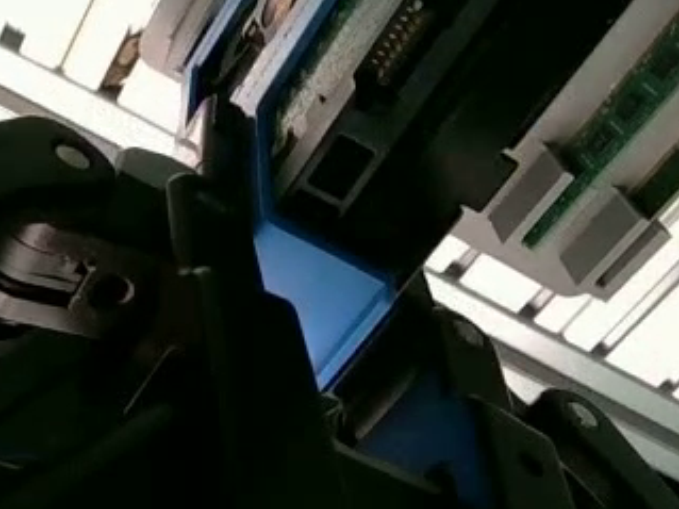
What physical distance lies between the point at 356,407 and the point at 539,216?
0.199 metres

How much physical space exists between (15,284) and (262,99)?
0.071 metres

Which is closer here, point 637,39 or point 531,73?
point 531,73

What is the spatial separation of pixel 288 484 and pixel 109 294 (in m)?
0.043

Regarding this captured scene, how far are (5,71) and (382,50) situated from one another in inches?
8.76

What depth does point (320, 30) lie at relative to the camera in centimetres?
15.0

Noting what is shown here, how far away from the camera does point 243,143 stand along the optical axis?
143 millimetres

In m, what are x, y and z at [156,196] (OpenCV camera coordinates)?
(-0.026, -0.008, 0.118)

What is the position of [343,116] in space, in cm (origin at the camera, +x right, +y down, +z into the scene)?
(0.0, -2.0, 12.2)

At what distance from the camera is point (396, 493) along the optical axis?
0.092 meters

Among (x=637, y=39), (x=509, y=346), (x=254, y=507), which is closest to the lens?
(x=254, y=507)

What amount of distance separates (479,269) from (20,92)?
0.648ft

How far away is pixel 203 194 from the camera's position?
116 millimetres

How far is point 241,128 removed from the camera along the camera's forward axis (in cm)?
14.8

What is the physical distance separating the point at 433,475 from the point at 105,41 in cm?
23.9

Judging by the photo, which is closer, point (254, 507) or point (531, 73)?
point (254, 507)

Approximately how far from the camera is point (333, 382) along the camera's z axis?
13.7cm

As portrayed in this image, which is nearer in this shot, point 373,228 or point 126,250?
point 126,250

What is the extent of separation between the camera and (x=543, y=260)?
351mm

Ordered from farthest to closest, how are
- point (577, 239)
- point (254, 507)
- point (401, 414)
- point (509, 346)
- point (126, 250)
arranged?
point (509, 346) → point (577, 239) → point (401, 414) → point (126, 250) → point (254, 507)

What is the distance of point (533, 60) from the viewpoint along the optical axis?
11.8 centimetres

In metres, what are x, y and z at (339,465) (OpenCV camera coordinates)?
(0.000, 0.020, 0.082)

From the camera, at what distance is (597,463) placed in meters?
0.122
